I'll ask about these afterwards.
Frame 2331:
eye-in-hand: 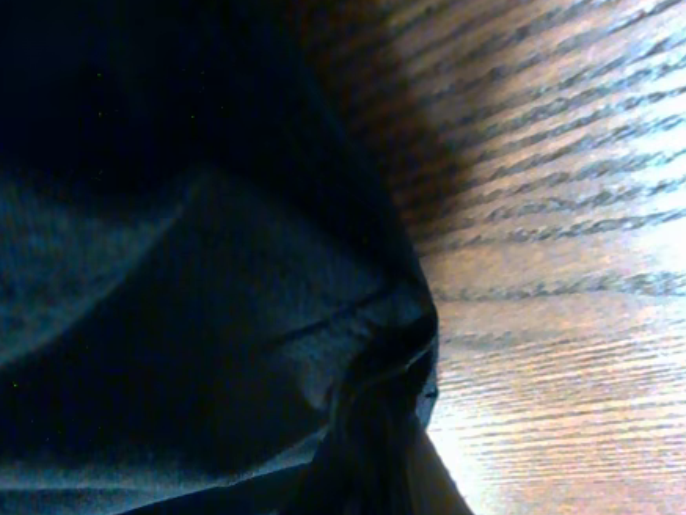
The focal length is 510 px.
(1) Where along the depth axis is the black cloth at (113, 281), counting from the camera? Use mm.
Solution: 82 mm.
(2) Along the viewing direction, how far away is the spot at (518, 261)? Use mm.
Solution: 71 mm.
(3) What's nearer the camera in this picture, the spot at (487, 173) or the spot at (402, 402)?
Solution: The spot at (487, 173).
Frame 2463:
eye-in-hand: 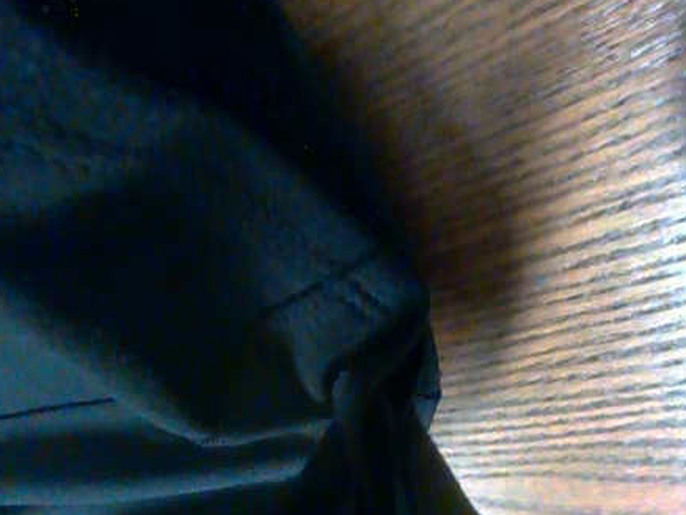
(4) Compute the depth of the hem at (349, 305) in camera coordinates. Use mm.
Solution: 83 mm.
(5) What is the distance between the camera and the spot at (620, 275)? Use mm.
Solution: 71 mm.
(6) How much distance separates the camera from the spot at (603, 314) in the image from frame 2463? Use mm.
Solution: 75 mm.
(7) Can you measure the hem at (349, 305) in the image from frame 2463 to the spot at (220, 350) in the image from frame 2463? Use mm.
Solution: 30 mm.
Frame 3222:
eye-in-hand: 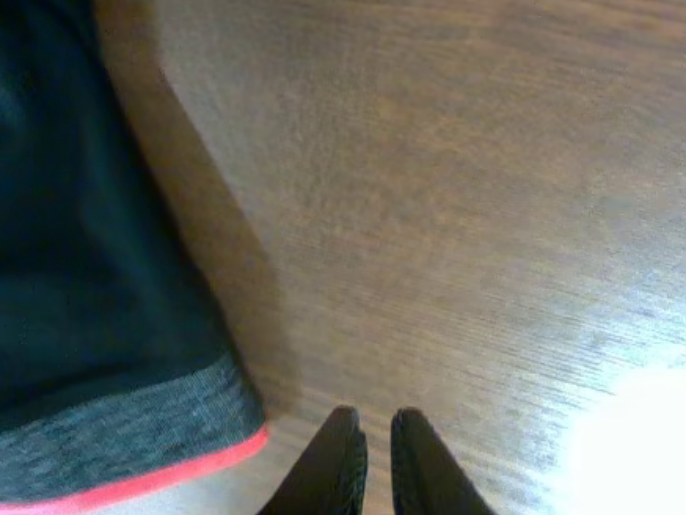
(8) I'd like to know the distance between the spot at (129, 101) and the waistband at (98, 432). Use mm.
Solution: 124 mm.
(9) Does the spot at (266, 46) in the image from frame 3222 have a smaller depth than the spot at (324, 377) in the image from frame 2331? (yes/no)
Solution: No.
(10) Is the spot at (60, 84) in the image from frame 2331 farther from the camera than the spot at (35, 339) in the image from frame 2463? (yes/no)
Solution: No.
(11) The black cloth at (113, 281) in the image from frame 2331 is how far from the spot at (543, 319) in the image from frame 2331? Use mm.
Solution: 67 mm.
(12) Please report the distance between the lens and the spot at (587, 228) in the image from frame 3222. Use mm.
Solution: 148 mm.
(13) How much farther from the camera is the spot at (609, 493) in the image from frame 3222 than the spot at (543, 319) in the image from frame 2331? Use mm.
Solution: 102 mm.
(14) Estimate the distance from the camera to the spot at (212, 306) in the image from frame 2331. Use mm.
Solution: 85 mm.
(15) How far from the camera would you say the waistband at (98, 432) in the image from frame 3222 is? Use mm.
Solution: 200 mm.
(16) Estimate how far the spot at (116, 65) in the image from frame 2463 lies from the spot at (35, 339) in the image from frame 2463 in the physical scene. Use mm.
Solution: 60 mm.
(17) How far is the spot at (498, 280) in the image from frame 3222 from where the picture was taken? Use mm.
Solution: 163 mm.
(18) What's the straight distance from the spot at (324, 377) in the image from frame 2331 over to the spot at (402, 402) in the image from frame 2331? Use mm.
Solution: 15 mm.
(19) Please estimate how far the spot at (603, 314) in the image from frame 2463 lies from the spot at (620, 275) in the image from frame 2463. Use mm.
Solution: 7 mm.
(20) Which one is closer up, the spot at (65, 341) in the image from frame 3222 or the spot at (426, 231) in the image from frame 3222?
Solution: The spot at (426, 231) in the image from frame 3222.
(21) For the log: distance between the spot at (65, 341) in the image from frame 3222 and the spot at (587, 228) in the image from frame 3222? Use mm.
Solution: 185 mm.
